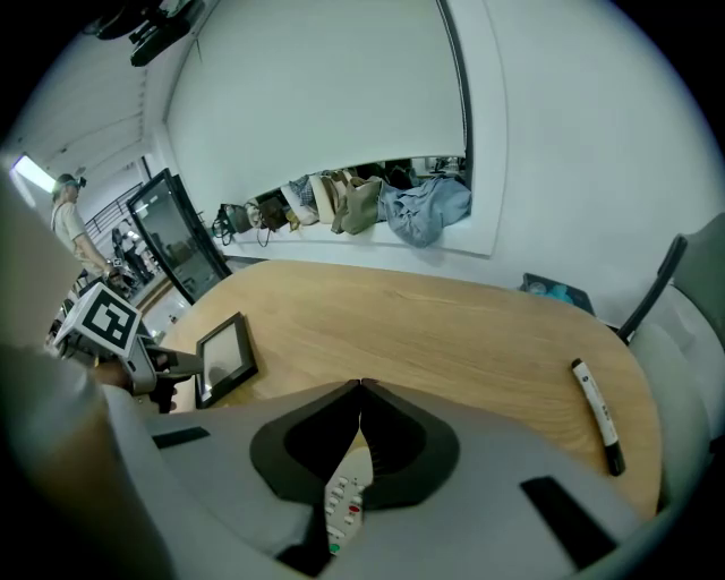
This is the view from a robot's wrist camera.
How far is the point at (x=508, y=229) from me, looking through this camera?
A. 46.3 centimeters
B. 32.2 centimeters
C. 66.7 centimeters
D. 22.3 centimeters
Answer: A.
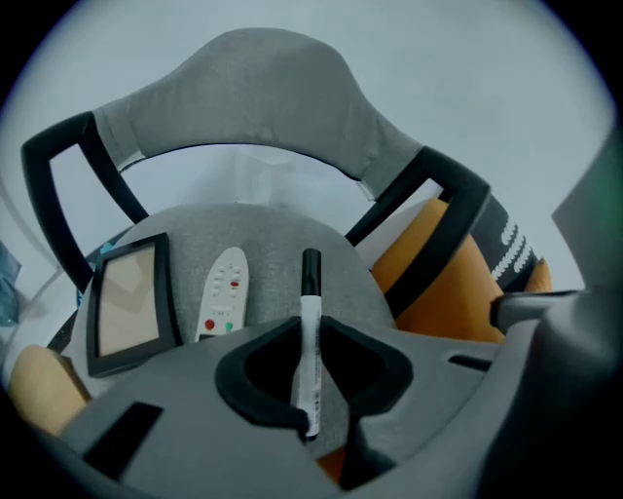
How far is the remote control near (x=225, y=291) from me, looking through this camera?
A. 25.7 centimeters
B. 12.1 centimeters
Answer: B.
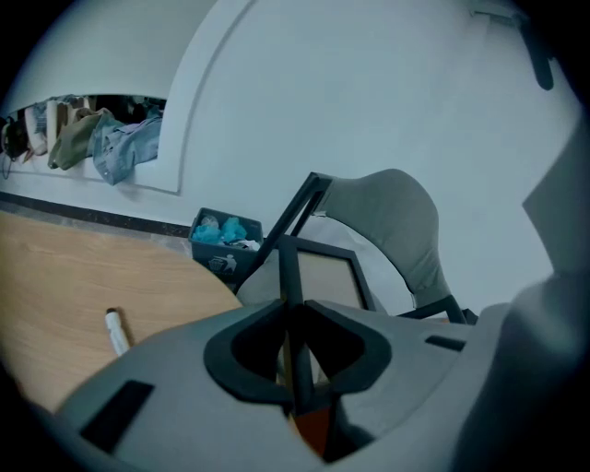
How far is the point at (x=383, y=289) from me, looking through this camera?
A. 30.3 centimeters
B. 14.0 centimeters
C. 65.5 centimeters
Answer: C.
